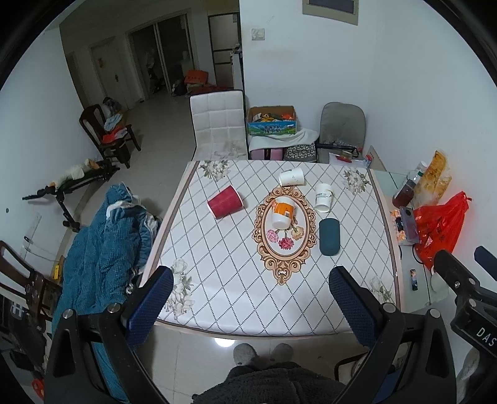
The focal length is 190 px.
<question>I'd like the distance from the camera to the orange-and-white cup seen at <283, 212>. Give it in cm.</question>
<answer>59.4 centimetres</answer>
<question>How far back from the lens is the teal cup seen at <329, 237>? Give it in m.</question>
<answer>0.551 metres</answer>
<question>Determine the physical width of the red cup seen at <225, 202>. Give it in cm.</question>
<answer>10.8 centimetres</answer>
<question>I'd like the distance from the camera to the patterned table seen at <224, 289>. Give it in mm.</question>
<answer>526 millimetres</answer>
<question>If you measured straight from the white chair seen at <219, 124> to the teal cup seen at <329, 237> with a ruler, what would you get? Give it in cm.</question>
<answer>117.3 centimetres</answer>
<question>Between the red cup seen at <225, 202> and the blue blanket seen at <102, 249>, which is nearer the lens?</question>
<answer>the red cup</answer>
